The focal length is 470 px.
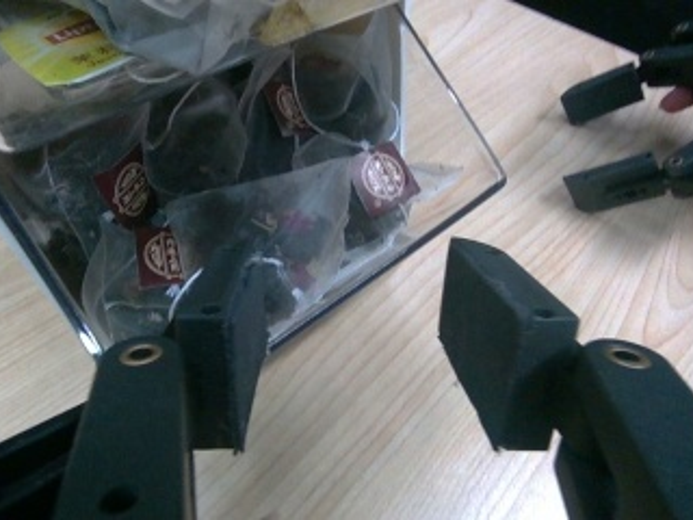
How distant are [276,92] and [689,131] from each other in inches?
11.47

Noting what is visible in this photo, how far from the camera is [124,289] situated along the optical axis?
115mm

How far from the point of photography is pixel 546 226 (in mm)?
251

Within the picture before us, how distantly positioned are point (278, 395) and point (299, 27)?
137 millimetres

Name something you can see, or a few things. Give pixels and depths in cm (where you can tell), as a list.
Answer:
- clear plastic tray (460, 152)
- yellow-labelled sachet (59, 44): 7.8 cm

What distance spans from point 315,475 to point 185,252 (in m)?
0.095

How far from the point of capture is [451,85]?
0.313m

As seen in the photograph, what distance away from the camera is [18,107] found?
2.79 inches

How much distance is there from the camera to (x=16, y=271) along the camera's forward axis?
0.661 ft

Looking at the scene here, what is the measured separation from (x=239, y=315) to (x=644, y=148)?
30.7 cm

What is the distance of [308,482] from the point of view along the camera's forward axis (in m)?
0.165

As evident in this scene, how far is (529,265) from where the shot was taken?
0.235m

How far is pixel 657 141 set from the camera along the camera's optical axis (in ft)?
0.993

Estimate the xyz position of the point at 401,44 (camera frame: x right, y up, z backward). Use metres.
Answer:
(0.019, 0.074, -0.162)

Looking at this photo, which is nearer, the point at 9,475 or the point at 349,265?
the point at 9,475

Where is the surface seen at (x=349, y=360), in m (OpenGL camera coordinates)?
(0.001, -0.042, -0.195)

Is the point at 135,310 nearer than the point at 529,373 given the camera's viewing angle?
No
